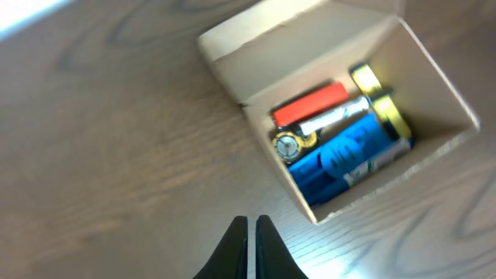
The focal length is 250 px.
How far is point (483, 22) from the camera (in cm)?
36.1
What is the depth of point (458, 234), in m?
0.320
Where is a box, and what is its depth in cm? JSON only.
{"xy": [290, 45], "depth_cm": 30.6}
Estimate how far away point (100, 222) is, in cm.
34.2
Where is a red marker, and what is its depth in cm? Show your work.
Location: (331, 95)
Edges: (275, 119), (345, 89)
Apparent size = sqrt((345 - 275)^2 + (119 - 89)^2) = 76 px
Real size ≈ 10.2 cm
Depth = focal length * real size / apparent size = 250 * 10.2 / 76 = 33.6 cm
